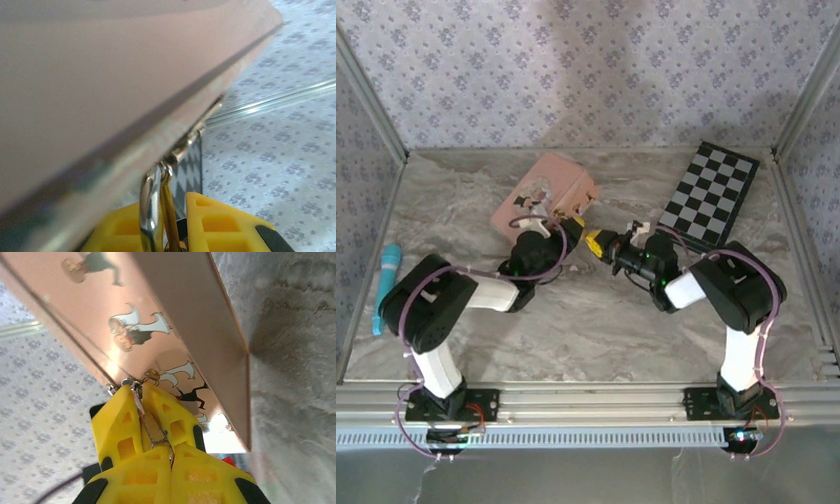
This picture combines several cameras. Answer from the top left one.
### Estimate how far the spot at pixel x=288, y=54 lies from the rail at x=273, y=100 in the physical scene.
19.8 cm

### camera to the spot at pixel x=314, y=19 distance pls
45.5 cm

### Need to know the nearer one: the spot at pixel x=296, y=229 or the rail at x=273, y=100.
The spot at pixel x=296, y=229

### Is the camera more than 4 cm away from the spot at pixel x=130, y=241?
Yes

